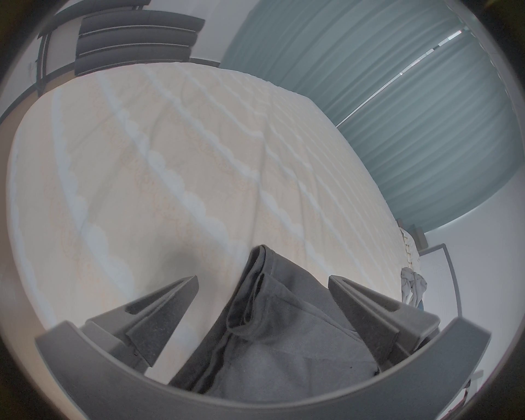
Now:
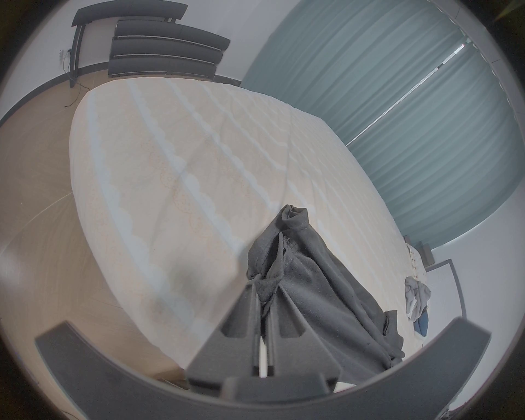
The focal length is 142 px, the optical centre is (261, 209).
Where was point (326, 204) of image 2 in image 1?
[318, 214]
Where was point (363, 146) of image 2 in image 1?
[355, 126]
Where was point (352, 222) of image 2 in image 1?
[350, 228]
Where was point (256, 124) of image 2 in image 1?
[218, 109]
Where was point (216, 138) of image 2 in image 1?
[144, 145]
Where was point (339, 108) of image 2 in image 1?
[329, 86]
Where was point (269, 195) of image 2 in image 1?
[227, 230]
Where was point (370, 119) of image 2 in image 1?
[362, 98]
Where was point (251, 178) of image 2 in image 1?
[196, 207]
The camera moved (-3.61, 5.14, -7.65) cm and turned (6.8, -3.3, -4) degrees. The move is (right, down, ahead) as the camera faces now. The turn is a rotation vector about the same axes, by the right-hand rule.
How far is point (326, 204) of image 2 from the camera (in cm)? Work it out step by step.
Same point in image 1: (318, 214)
Lens distortion: small
Corrected for the turn = (318, 214) rotated by (-6.8, 3.3, 4) degrees = (327, 236)
Shift in y = 236 - 204 = 32 px
Pixels from centre = 236 - 209 = 27 px
Depth = (focal length * move down - pixels from centre * move ahead) / shift = (142 * 5.14 - 27 * (-7.65)) / 32 = (729.88 - (-206.55)) / 32 = 936.43 / 32 = 29.3 cm
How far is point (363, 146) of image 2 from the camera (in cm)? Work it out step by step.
Same point in image 1: (355, 126)
Lens distortion: too large to triangulate
Estimated depth ~ 121.5 cm
